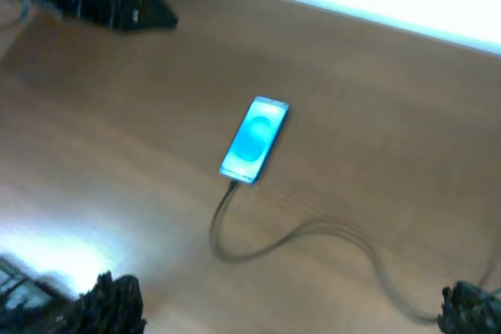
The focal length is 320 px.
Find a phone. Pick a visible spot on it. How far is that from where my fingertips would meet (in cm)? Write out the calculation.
Where the fingertips would meet: at (296, 294), depth ≈ 9.5 cm
Phone: at (255, 137), depth ≈ 59.6 cm
Forward = object depth - fingertip depth = 59.6 - 9.5 = 50.1 cm
Right of the fingertips ≈ -7.8 cm
Down from the fingertips ≈ -10.7 cm
Total distance = √(forward² + right² + down²) = √(50.1² + (-7.8)² + (-10.7)²) = 51.8 cm
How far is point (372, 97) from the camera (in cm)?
59.6
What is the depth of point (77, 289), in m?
0.563
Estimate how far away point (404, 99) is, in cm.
58.3
